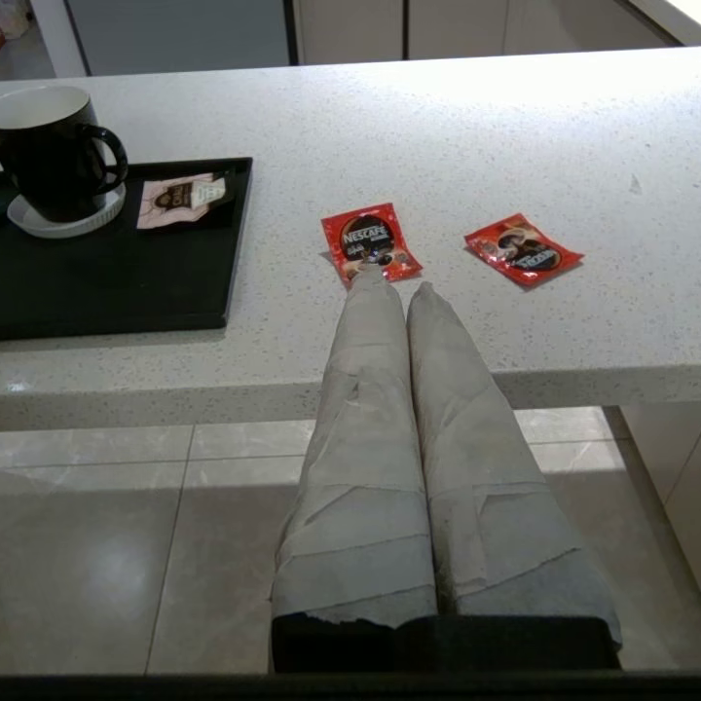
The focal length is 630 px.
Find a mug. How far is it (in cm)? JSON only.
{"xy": [47, 137], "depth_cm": 50.5}
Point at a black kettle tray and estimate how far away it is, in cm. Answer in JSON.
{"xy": [125, 278], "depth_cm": 51.0}
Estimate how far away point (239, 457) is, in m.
1.428
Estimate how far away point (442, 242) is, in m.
0.538
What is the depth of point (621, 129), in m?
0.682
